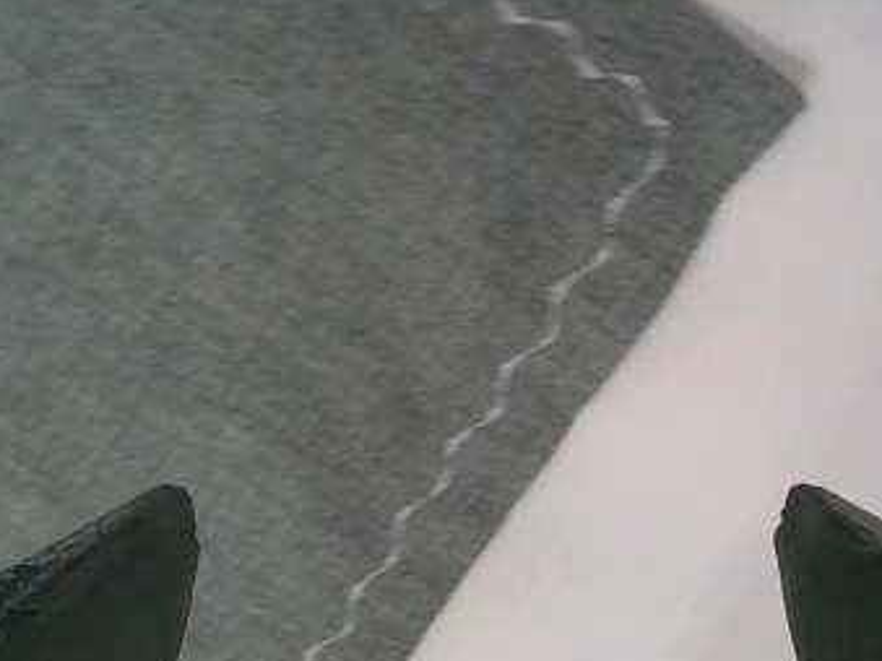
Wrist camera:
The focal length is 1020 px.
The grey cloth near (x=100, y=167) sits 4.6 inches from the gripper's fingertips.
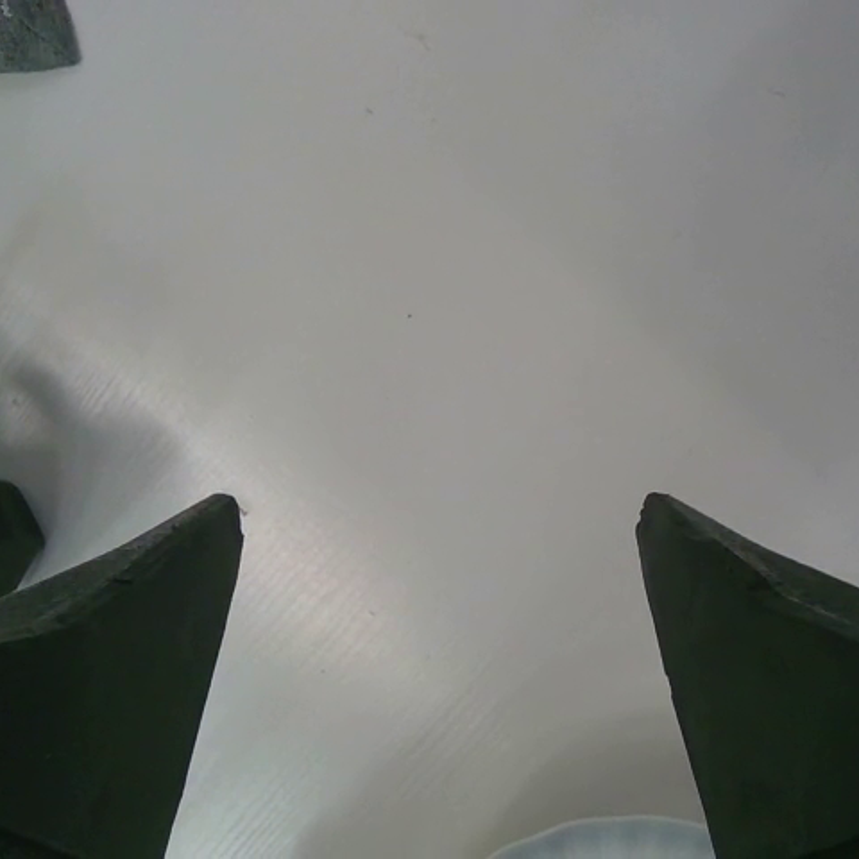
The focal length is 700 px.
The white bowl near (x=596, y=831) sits 7.9 inches from the gripper's fingertips.
